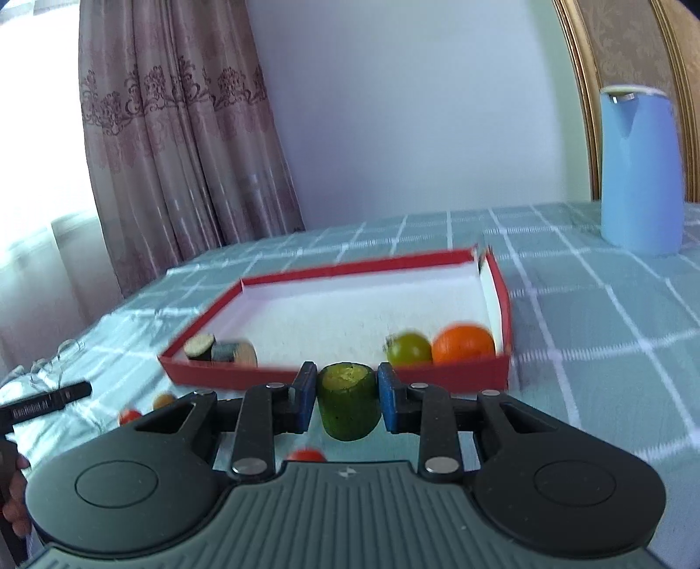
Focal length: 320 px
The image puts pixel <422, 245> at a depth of 49.8 centimeters.
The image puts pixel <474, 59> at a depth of 81.9 centimeters.
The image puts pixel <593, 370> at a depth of 18.6 centimeters.
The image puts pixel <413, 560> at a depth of 3.5 centimeters.
